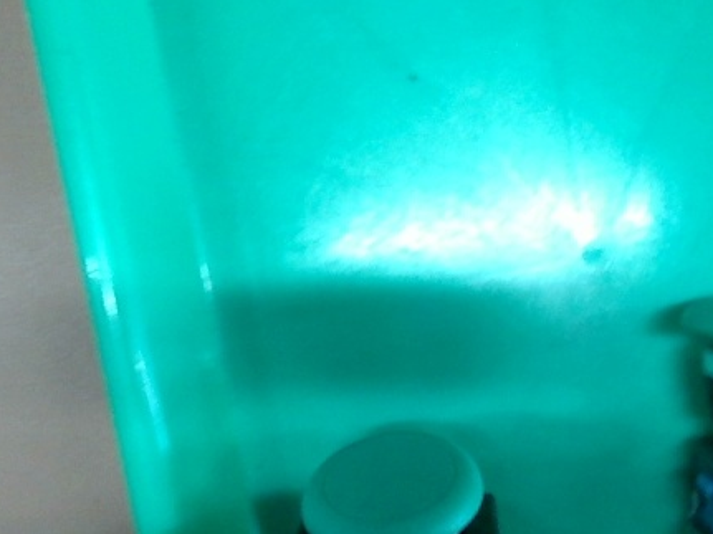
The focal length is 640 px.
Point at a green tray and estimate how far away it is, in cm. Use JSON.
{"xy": [409, 164], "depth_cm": 17.7}
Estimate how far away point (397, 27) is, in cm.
17.6
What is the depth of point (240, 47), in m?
0.175
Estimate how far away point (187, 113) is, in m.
0.175
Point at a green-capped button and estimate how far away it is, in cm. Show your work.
Position in the image: (399, 491)
Edges: (305, 526), (477, 468)
Size in pixels = sqrt((477 - 305)^2 + (526 - 468)^2) = 182 px
Real size ≈ 3.8 cm
Distance from the camera = focal length * real size / size in pixels = 640 * 3.8 / 182 = 13.4 cm
